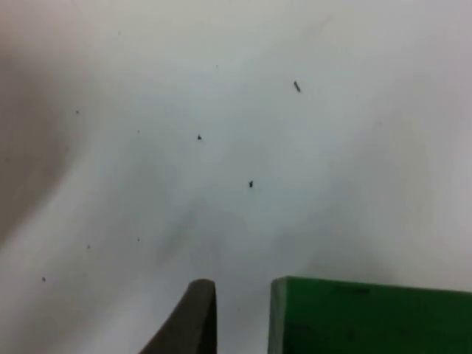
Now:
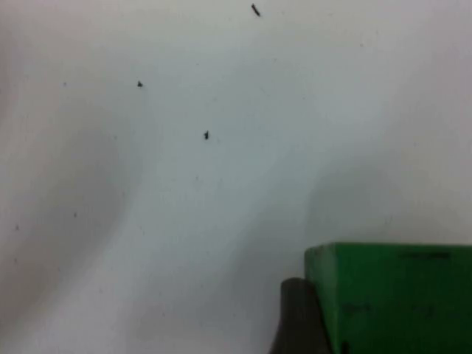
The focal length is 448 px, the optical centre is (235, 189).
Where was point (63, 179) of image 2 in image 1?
[126, 208]
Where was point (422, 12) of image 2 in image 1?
[427, 97]
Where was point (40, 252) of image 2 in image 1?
[102, 268]
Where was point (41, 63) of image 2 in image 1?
[114, 111]
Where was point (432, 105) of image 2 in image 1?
[431, 173]
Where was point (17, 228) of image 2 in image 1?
[84, 246]
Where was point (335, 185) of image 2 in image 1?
[350, 231]
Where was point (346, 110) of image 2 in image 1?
[363, 171]
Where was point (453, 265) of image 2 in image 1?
[447, 305]
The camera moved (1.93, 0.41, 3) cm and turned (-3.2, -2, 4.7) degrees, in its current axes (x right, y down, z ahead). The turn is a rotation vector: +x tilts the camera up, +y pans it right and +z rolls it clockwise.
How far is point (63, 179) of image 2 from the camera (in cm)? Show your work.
Same point in image 1: (126, 208)
Lens distortion: small
With the camera's turn undone = (126, 208) rotated by (3.2, 2, -4.7) degrees = (143, 191)
Disparity in x = 143 − 63 = 80 px
Pixels from centre = 143 − 235 = -92 px
Depth = (focal length × move right − pixels from centre × move ahead) ÷ disparity = (448 × 1.93 − (-92) × 3) ÷ 80 = (864.64 − (-276)) ÷ 80 = 1140.64 ÷ 80 = 14.3 cm
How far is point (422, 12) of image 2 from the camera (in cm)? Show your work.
Same point in image 1: (427, 97)
Lens distortion: small
With the camera's turn undone = (427, 97) rotated by (3.2, 2, -4.7) degrees = (439, 52)
Disparity in y = 52 − 12 = 40 px
Pixels from centre = 52 − 189 = -137 px
Depth = (focal length × move down − pixels from centre × move ahead) ÷ disparity = (448 × 0.41 − (-137) × 3) ÷ 40 = (183.68 − (-411)) ÷ 40 = 594.68 ÷ 40 = 14.9 cm
